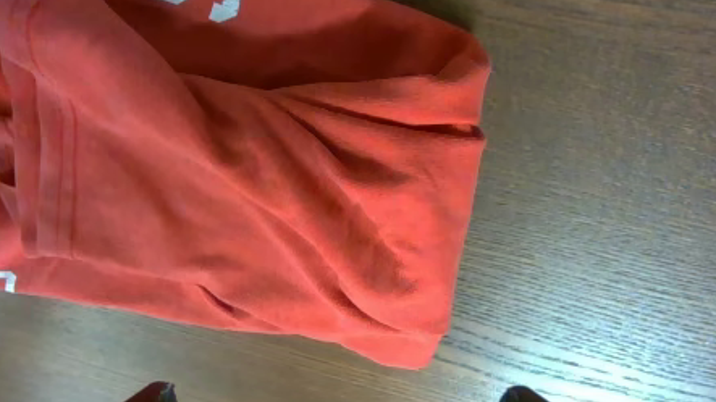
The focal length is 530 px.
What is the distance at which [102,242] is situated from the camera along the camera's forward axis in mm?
242

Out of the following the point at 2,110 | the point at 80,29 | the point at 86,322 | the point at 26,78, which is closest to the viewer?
the point at 80,29

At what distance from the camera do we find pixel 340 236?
7.88 inches

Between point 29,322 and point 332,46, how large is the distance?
0.253m

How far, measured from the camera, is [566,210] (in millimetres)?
235

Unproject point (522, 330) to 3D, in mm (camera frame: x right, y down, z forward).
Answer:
(80, 63, 257)

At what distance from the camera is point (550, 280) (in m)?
0.246

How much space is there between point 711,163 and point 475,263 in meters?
0.104

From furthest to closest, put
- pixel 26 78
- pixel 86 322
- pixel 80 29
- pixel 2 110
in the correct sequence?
pixel 86 322 > pixel 2 110 > pixel 26 78 > pixel 80 29

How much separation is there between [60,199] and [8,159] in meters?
0.035

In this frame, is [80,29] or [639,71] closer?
[80,29]

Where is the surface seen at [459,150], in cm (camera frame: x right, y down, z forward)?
(3.7, -1.8, 19.6)

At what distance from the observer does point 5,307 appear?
0.309m

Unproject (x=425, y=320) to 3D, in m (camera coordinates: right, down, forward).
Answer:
(0.028, 0.050, 0.220)

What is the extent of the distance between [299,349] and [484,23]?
0.186 meters

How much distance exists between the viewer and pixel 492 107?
226 millimetres

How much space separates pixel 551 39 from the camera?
0.701 feet

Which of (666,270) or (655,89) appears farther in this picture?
(666,270)

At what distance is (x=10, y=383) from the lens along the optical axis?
1.086ft

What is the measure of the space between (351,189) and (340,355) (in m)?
0.121

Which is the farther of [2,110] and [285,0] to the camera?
[2,110]

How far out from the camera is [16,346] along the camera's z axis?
31.8cm
